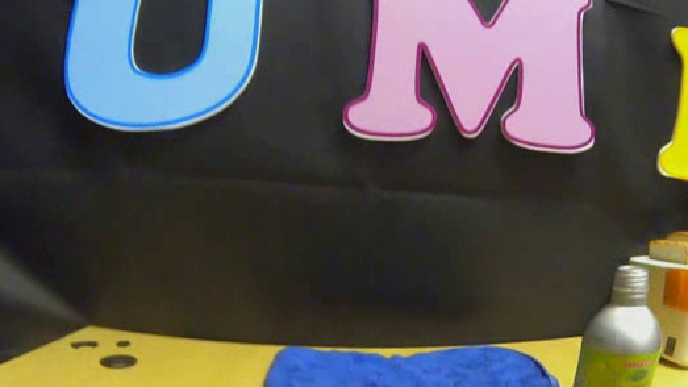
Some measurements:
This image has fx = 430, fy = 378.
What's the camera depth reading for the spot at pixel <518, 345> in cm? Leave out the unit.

57.3

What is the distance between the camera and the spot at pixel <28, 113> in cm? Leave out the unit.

47.6

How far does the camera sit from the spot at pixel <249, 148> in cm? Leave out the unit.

52.3

